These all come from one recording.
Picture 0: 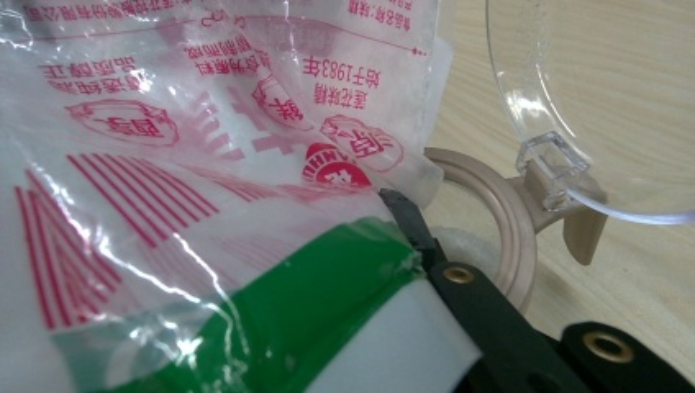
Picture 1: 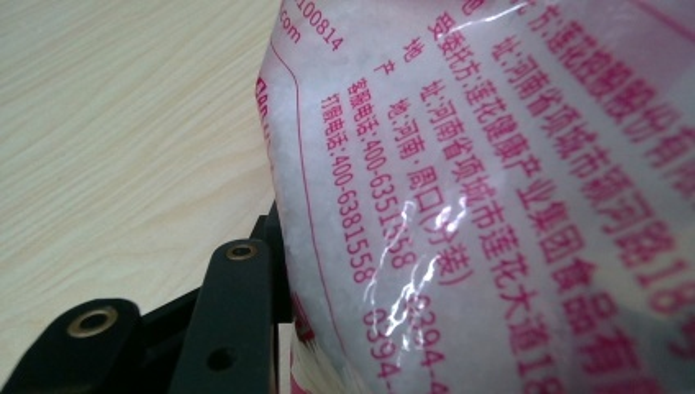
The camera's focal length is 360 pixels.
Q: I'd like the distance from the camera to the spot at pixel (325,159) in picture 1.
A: Approx. 3.6 inches.
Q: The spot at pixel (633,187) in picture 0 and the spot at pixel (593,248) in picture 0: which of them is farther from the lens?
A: The spot at pixel (633,187) in picture 0.
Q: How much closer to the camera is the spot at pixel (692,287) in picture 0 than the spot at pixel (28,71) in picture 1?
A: 2.7 inches.
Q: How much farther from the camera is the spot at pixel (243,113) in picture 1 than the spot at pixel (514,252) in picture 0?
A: 3.6 inches.
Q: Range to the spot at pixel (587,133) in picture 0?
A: Approx. 8.6 inches.
